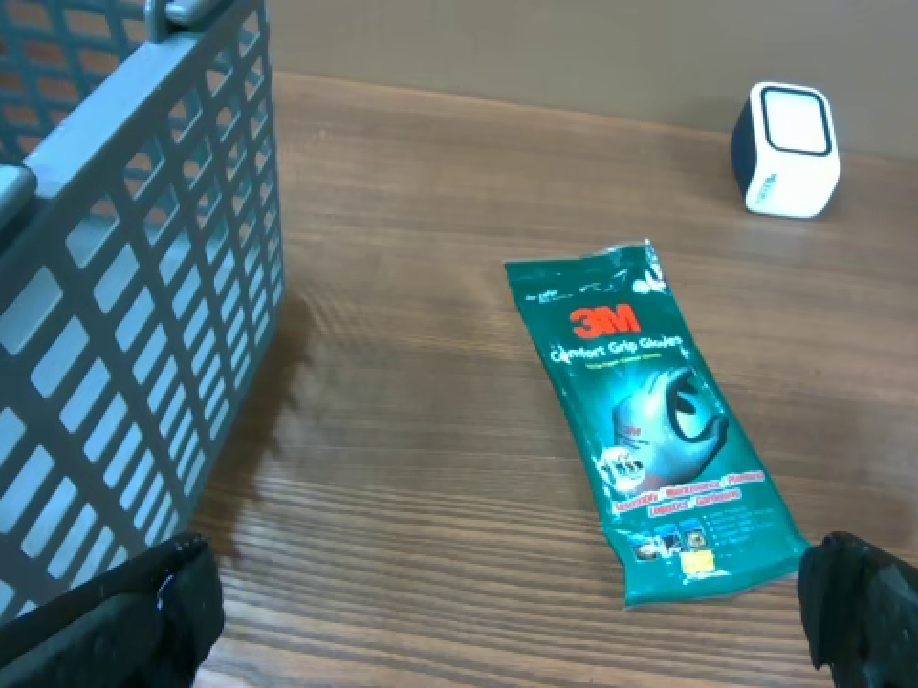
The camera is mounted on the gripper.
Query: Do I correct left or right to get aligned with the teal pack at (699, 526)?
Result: I'm going with right.
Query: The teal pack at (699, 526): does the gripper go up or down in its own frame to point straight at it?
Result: Move the gripper down.
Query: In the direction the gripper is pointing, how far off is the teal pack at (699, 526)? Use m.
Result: Approximately 0.232 m.
